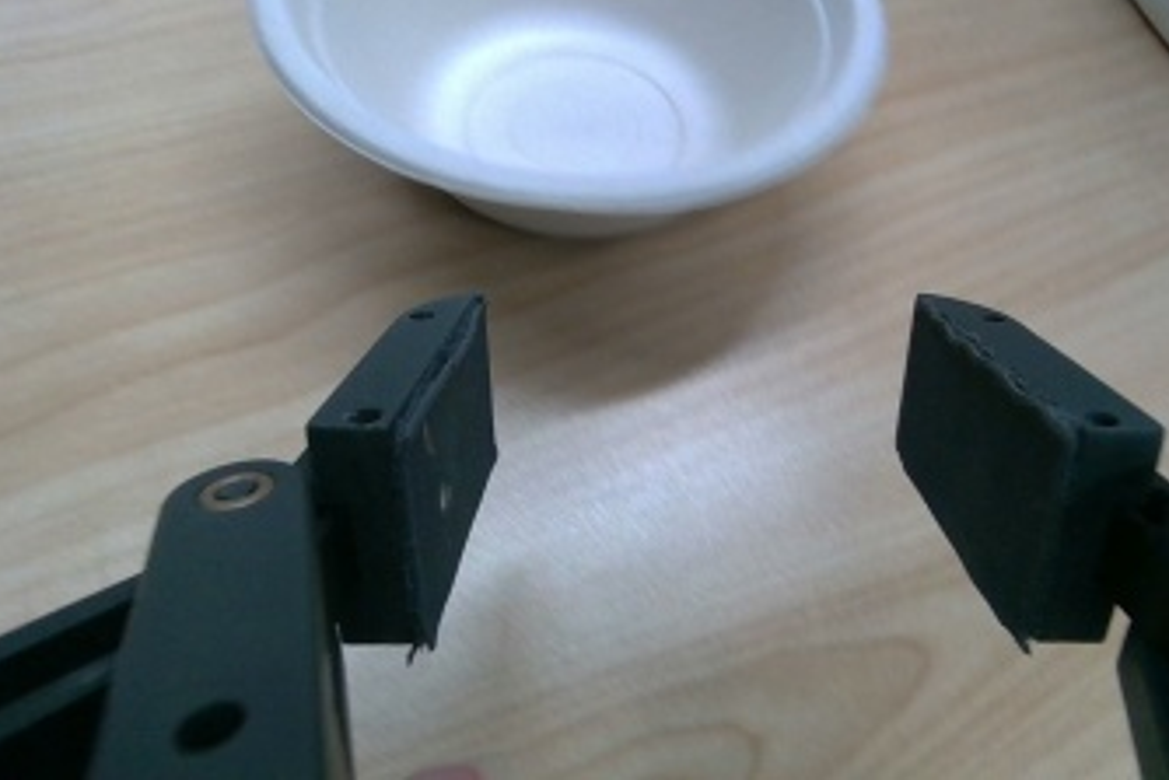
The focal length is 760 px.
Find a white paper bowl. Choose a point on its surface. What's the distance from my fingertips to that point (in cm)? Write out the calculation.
Where the fingertips would meet: at (684, 327), depth ~ 10.8 cm
White paper bowl: at (596, 82), depth ~ 20.5 cm
Ahead = object depth - fingertip depth = 20.5 - 10.8 = 9.7 cm
Right of the fingertips ~ -1.9 cm
Down from the fingertips ~ -7.1 cm
Straight-line distance = sqrt(ahead**2 + right**2 + down**2) = sqrt(9.7**2 + (-1.9)**2 + (-7.1)**2) = 12.2 cm
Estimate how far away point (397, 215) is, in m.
0.180
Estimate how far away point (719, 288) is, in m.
0.180
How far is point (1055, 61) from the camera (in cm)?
24.0
